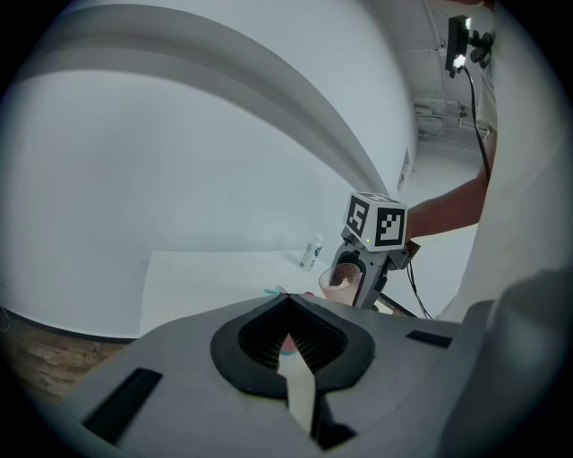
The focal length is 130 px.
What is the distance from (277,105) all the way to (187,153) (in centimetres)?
41.8

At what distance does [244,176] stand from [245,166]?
0.040 meters

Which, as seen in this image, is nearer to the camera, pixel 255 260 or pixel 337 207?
pixel 255 260

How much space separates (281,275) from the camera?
52.3 centimetres

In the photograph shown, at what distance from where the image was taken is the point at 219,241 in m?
0.549

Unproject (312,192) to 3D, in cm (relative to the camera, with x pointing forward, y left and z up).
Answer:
(77.3, -14.6, 21.7)

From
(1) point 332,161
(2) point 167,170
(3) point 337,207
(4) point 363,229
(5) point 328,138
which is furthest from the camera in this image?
(3) point 337,207

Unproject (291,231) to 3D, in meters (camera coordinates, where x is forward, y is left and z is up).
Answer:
(0.787, -0.025, -0.011)

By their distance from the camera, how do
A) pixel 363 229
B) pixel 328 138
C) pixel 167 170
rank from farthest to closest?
1. pixel 328 138
2. pixel 167 170
3. pixel 363 229

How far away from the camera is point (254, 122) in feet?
1.466

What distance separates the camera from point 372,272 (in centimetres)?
18.5

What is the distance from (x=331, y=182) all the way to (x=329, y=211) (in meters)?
0.212

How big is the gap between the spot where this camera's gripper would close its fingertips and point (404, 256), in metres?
0.194

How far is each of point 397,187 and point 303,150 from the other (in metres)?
1.477

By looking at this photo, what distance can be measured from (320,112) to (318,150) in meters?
0.212

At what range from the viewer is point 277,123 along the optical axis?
1.647 feet

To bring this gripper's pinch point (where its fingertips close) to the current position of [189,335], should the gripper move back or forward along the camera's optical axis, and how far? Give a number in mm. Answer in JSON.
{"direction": "back", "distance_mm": 61}

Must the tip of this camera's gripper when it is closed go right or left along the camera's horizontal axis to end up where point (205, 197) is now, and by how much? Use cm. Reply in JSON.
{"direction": "left", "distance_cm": 31.4}

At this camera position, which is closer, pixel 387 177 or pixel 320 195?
pixel 320 195

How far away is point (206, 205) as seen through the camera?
18.35 inches

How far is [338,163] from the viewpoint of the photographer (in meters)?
0.822

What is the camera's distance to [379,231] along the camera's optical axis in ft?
0.519

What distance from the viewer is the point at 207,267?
409mm

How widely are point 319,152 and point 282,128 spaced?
0.265m

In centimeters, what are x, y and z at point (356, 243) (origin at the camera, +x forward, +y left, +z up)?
(21.8, -12.0, -2.5)

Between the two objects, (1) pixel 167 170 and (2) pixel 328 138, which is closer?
(1) pixel 167 170

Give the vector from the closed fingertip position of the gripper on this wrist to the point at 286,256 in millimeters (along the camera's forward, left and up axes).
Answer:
(599, 9, -90)
